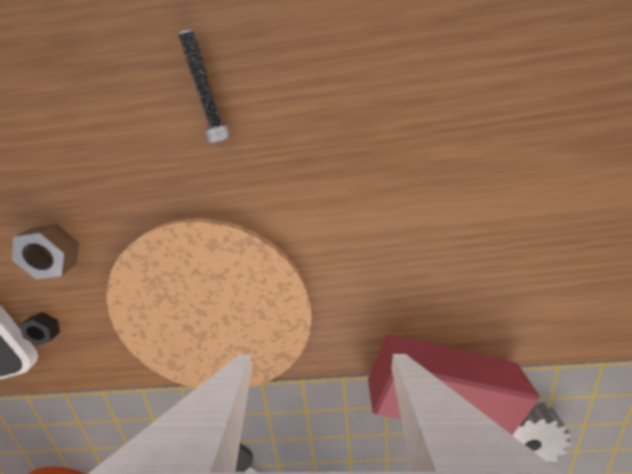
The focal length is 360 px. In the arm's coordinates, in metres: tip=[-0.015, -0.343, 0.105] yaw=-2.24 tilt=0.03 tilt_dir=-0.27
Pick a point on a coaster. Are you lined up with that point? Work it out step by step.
Coaster: at (209, 301)
Spot straight below the gripper: (321, 279)
Offset right in the picture ~ -0.049 m
Offset up in the picture ~ -0.008 m
Picture right, in the arm's axes = (cos(yaw), sin(yaw)) = (cos(-2.24), sin(-2.24)) = (-0.620, -0.784)
Picture up, in the arm's axes = (-sin(yaw), cos(yaw)) = (0.784, -0.620)
Move = offset right * picture right + offset up * picture up = -0.049 * (-0.620, -0.784) + (-0.008) * (0.784, -0.620) = (0.024, 0.043) m
New position = tip + move = (-0.015, -0.343) + (0.024, 0.043) = (0.009, -0.300) m
Length of the move = sqrt(0.024**2 + 0.043**2) = 0.049 m
Lined up (within 0.02 m)? 0.049 >= 0.02, so no
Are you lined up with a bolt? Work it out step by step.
Bolt: at (204, 87)
Spot straight below the gripper: (321, 279)
Offset right in the picture ~ -0.039 m
Offset up in the picture ~ 0.078 m
Picture right, in the arm's axes = (cos(yaw), sin(yaw)) = (cos(-2.24), sin(-2.24)) = (-0.620, -0.784)
Picture up, in the arm's axes = (-sin(yaw), cos(yaw)) = (0.784, -0.620)
Move = offset right * picture right + offset up * picture up = -0.039 * (-0.620, -0.784) + 0.078 * (0.784, -0.620) = (0.085, -0.018) m
New position = tip + move = (-0.015, -0.343) + (0.085, -0.018) = (0.070, -0.361) m
Length of the move = sqrt(0.085**2 + (-0.018)**2) = 0.087 m
Lined up (within 0.02 m)? 0.087 >= 0.02, so no
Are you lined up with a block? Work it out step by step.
Block: at (461, 373)
Spot straight below the gripper: (321, 279)
Offset right in the picture ~ 0.059 m
Offset up in the picture ~ -0.036 m
Picture right, in the arm's axes = (cos(yaw), sin(yaw)) = (cos(-2.24), sin(-2.24)) = (-0.620, -0.784)
Picture up, in the arm's axes = (-sin(yaw), cos(yaw)) = (0.784, -0.620)
Move = offset right * picture right + offset up * picture up = 0.059 * (-0.620, -0.784) + (-0.036) * (0.784, -0.620) = (-0.065, -0.024) m
New position = tip + move = (-0.015, -0.343) + (-0.065, -0.024) = (-0.080, -0.367) m
Length of the move = sqrt((-0.065)**2 + (-0.024)**2) = 0.069 m
Lined up (within 0.02 m)? 0.069 >= 0.02, so no
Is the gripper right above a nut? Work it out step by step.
Nut: at (40, 257)
Spot straight below the gripper: (321, 279)
Offset right in the picture ~ -0.119 m
Offset up in the picture ~ 0.013 m
Picture right, in the arm's axes = (cos(yaw), sin(yaw)) = (cos(-2.24), sin(-2.24)) = (-0.620, -0.784)
Picture up, in the arm's axes = (-sin(yaw), cos(yaw)) = (0.784, -0.620)
Move = offset right * picture right + offset up * picture up = -0.119 * (-0.620, -0.784) + 0.013 * (0.784, -0.620) = (0.084, 0.085) m
New position = tip + move = (-0.015, -0.343) + (0.084, 0.085) = (0.069, -0.258) m
Length of the move = sqrt(0.084**2 + 0.085**2) = 0.120 m
Lined up (within 0.02 m)? 0.120 >= 0.02, so no
